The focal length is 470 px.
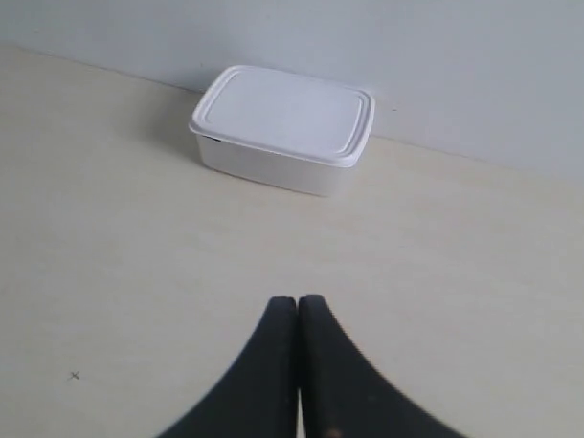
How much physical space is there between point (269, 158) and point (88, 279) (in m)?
0.209

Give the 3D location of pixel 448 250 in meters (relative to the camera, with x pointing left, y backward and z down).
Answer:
(-0.158, -0.479, 0.031)

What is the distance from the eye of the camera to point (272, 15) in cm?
50.4

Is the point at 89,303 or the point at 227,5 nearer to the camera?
the point at 89,303

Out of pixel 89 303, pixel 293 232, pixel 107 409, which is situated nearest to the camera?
pixel 107 409

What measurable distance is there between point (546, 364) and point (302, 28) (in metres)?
0.397

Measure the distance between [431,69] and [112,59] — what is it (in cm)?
41.9

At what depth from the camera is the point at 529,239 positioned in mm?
491

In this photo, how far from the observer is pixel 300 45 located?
522 mm

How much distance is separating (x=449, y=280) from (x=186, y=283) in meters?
0.250

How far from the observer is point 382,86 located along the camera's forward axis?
527 millimetres

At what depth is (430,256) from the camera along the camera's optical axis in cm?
47.4

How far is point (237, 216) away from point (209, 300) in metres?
0.103

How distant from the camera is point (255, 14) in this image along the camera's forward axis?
1.673ft

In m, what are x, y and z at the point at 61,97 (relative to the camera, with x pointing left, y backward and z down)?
(0.304, -0.620, -0.161)

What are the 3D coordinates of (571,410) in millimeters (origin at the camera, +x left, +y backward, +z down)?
(-219, -380, 150)

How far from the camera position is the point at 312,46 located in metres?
0.517

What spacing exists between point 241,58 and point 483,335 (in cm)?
39.9

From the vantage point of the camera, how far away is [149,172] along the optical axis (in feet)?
1.761

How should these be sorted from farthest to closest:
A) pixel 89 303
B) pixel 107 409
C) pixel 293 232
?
pixel 293 232
pixel 89 303
pixel 107 409

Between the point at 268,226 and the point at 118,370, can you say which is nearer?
the point at 118,370

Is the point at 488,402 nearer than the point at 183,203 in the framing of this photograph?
Yes

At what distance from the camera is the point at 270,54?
21.42 inches
